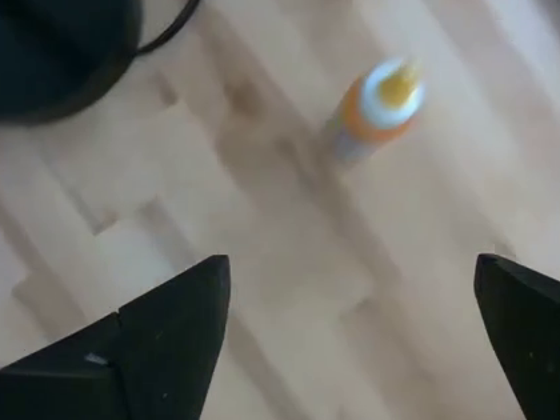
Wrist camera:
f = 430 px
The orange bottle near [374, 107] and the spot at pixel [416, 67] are 12.0 cm apart.
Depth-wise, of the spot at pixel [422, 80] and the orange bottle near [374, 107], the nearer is the orange bottle near [374, 107].
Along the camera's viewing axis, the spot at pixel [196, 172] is 27.9 cm out.
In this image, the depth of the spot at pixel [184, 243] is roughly 27.7 cm.
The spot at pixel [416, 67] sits 28.9 cm from the camera.
